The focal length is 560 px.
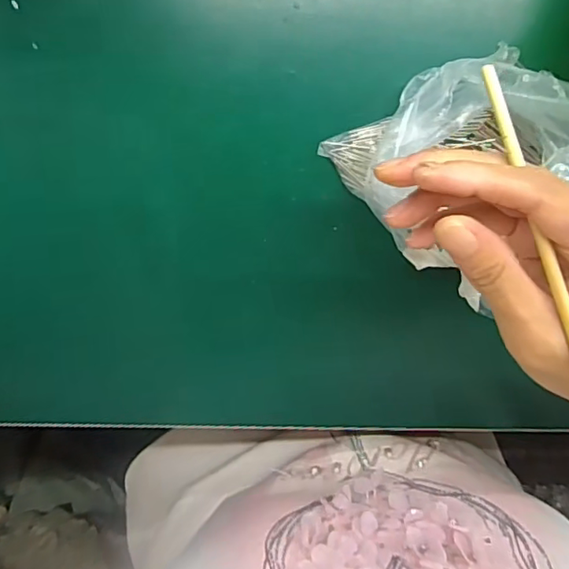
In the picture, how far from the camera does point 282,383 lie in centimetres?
37.3

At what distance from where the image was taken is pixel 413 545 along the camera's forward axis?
11.02 inches

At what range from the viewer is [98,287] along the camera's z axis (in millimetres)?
312

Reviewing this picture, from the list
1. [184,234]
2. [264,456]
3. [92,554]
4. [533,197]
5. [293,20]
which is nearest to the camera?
[533,197]

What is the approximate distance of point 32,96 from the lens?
27.4cm

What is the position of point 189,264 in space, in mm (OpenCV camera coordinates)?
(-51, -14, 304)

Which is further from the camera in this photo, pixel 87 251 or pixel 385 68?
pixel 87 251

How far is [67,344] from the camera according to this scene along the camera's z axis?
0.33 metres

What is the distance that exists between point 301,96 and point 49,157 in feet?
0.45

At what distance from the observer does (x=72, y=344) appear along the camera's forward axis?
324 millimetres

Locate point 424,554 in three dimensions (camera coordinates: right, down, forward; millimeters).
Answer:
(64, 119, 275)

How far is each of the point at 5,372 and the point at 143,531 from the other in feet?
0.71

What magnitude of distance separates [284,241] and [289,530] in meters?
0.14

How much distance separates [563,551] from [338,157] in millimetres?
211

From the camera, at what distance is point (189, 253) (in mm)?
302

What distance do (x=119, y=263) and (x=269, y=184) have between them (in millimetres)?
93

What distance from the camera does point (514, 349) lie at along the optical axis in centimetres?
22.0

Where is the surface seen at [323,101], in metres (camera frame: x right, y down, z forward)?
(0.021, -0.097, 0.277)

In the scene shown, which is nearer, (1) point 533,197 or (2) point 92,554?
(1) point 533,197

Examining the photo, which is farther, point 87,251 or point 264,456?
point 264,456

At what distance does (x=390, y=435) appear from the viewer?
368 millimetres

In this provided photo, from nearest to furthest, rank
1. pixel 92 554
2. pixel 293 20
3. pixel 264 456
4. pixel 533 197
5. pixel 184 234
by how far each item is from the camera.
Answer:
pixel 533 197 < pixel 293 20 < pixel 184 234 < pixel 264 456 < pixel 92 554
